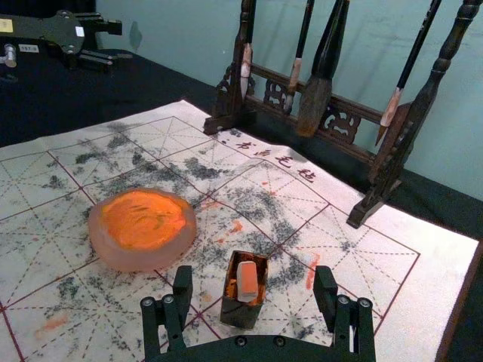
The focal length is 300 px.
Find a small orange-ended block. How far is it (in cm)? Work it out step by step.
Pixel: (247, 286)
Edge pixels: (247, 261), (247, 302)
Apparent size = 302 - 261 = 41 px
Actual size ≈ 2.5 cm
Distance from the camera = focal length × actual size / apparent size = 300 × 2.5 / 41 = 18.3 cm
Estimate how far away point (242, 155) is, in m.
0.408
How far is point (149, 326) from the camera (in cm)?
12.6
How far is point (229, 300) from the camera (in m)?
0.194
